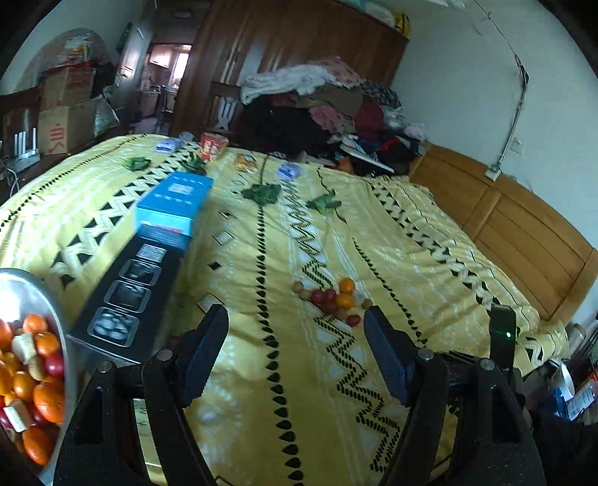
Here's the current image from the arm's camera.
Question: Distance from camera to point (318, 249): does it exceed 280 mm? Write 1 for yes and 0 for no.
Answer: 1

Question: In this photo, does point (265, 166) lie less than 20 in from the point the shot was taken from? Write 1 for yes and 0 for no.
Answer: 0

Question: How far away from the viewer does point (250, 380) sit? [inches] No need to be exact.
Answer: 10 in

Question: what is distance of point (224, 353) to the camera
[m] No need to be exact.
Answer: 0.28 m

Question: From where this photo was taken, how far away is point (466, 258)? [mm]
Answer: 693 mm

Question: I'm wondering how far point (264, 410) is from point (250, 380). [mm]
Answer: 47 mm

